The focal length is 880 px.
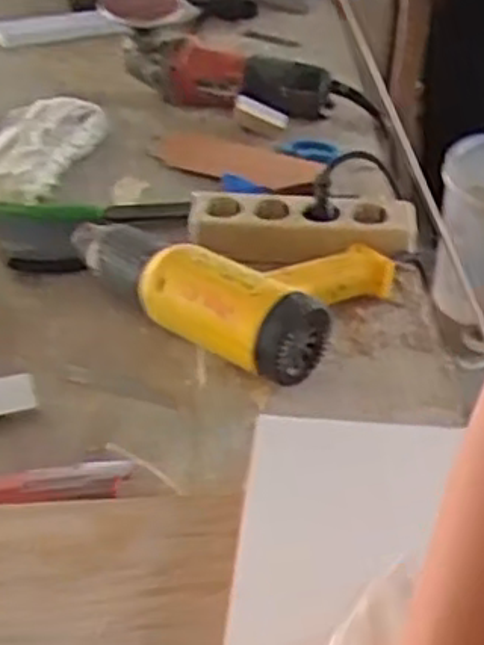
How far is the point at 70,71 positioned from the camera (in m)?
1.14

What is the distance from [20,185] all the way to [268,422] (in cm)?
39.7

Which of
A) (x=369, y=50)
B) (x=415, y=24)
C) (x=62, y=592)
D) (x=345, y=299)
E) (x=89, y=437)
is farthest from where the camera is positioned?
(x=415, y=24)

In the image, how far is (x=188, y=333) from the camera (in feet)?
2.33

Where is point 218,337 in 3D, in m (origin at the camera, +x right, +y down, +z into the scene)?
(-0.017, 0.012, 0.685)

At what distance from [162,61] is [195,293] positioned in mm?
476

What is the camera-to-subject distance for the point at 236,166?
97.0 centimetres

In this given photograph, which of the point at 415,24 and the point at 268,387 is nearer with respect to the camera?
the point at 268,387

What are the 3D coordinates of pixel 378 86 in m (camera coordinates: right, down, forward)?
(0.263, -0.446, 1.720)

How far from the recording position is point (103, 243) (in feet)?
2.47

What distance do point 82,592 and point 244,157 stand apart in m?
0.58

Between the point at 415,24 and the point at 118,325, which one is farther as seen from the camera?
the point at 415,24

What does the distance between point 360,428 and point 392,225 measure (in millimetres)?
268

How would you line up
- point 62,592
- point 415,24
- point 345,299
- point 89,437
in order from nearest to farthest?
1. point 62,592
2. point 89,437
3. point 345,299
4. point 415,24

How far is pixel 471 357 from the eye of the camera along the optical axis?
6.579ft

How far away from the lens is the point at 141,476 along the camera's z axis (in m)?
0.59

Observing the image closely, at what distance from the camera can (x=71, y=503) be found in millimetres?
565

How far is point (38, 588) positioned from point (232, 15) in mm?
1003

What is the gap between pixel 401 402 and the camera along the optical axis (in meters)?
0.67

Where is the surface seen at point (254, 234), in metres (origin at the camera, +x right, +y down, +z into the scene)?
(0.013, -0.077, 0.804)

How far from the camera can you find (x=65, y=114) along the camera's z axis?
0.96 metres

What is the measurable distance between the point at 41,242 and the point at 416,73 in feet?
4.35
